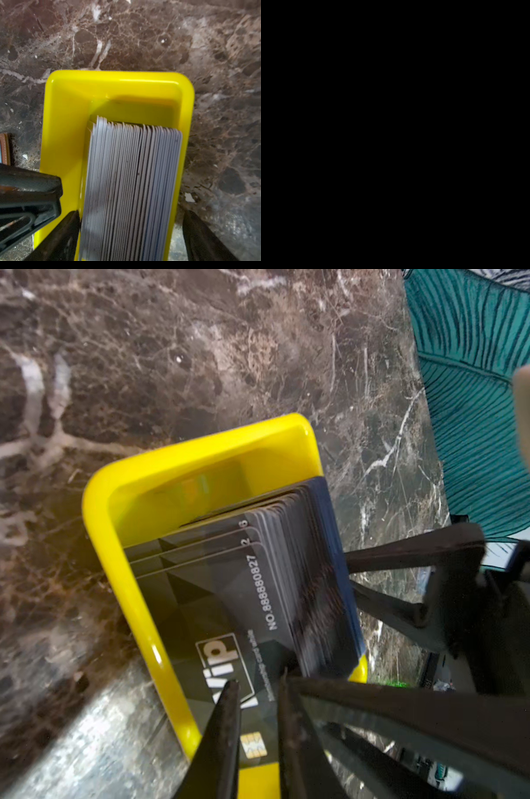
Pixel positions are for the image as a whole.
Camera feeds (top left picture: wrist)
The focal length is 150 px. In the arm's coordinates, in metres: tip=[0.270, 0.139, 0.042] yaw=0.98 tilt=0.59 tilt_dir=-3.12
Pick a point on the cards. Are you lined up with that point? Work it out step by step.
Cards: pixel (132, 180)
Spot straight below the gripper: (128, 219)
Error right in the image ≈ 0.010 m
Error up in the image ≈ 0.028 m
Image right, in the arm's axes = (cos(yaw), sin(yaw)) = (cos(0.98), sin(0.98)) = (0.557, 0.830)
Image up, in the arm's axes = (-sin(yaw), cos(yaw)) = (-0.830, 0.557)
Move = error right × image right + error up × image up = 0.010 × (0.557, 0.830) + 0.028 × (-0.830, 0.557) = (-0.018, 0.024) m
Target = tip + move = (0.270, 0.139) + (-0.018, 0.024) = (0.252, 0.163) m
Distance to move = √((-0.018)² + 0.024²) = 0.030 m
Lined up (within 0.02 m)? 0.030 ≥ 0.02, so no
